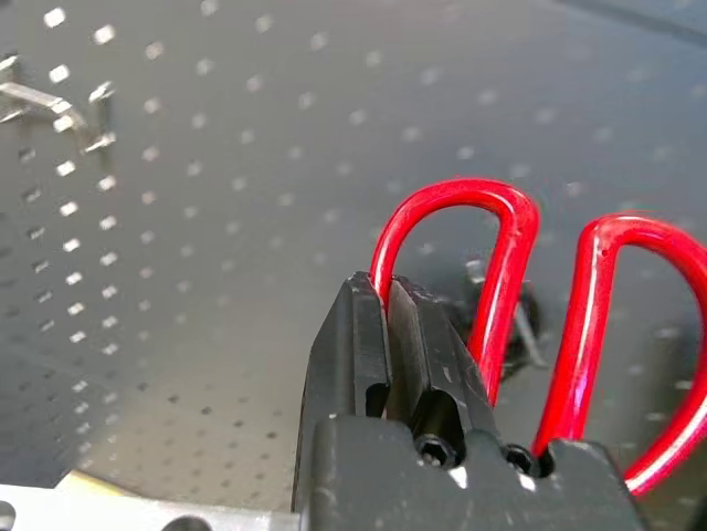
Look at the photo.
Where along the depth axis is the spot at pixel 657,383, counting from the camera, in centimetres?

20.3 centimetres

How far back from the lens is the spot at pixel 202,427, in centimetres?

31.4 centimetres

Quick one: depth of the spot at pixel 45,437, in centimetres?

37.6 centimetres

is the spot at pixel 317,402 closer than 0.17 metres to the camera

Yes

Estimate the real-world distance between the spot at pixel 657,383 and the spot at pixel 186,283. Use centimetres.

24.8 centimetres

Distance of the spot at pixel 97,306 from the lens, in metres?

0.279 metres

